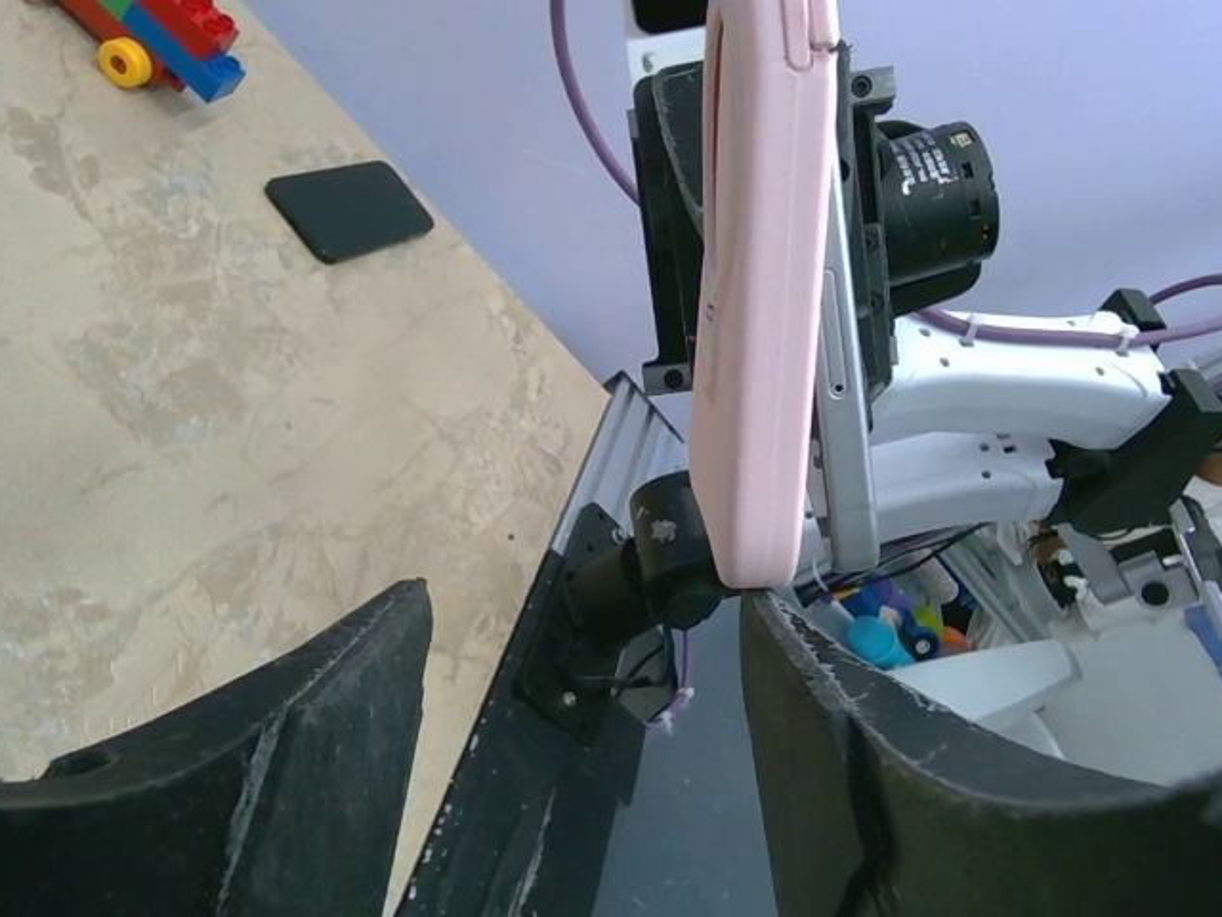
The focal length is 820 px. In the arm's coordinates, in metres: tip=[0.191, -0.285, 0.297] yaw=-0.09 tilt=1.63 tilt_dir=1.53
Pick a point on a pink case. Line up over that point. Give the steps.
Pink case: at (758, 220)
Going straight down, the gripper lands at: (583, 600)
Error right in the image ≈ -0.027 m (as if seen from straight overhead; perspective puts the point's pixel right of the landing spot)
Error up in the image ≈ 0.018 m
Image right, in the arm's axes = (cos(yaw), sin(yaw)) = (cos(-0.09), sin(-0.09)) = (0.996, -0.090)
Image up, in the arm's axes = (-sin(yaw), cos(yaw)) = (0.090, 0.996)
Move = error right × image right + error up × image up = -0.027 × (0.996, -0.090) + 0.018 × (0.090, 0.996) = (-0.025, 0.020) m
Goal = tip + move = (0.191, -0.285) + (-0.025, 0.020) = (0.166, -0.265) m
Length of the move = √((-0.025)² + 0.020²) = 0.032 m
Already lined up (within 0.02 m)? 0.032 ≥ 0.02, so no
